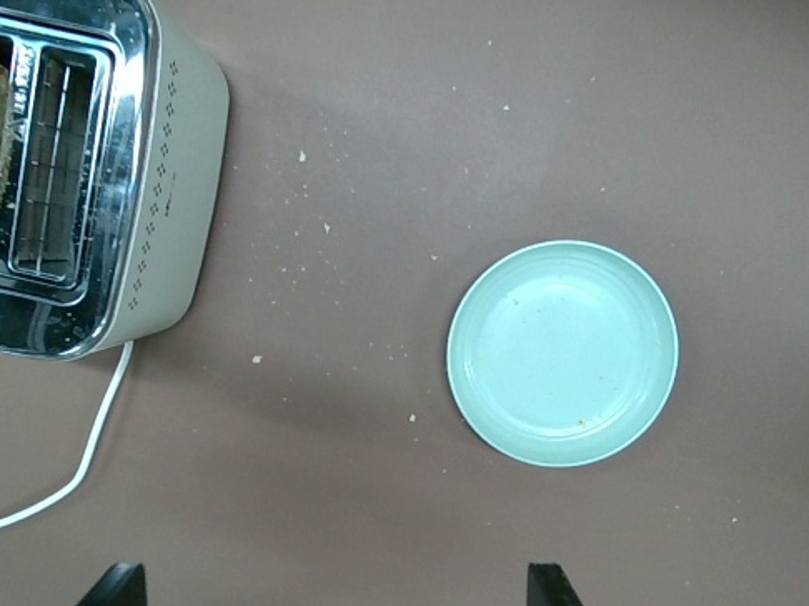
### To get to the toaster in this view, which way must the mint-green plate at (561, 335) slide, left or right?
left

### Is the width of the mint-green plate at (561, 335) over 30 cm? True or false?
false

